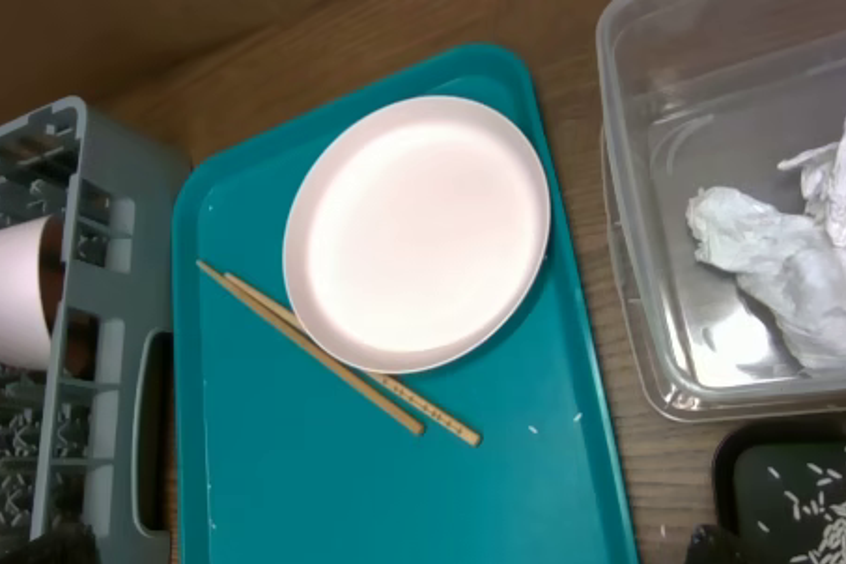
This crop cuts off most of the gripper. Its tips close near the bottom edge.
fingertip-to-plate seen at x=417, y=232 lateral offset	Right by 0.017m
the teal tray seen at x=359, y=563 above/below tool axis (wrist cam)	Down by 0.217m
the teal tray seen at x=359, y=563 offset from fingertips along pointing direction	0.214m
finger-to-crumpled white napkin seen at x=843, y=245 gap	0.277m
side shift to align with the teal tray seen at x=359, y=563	Left by 0.019m
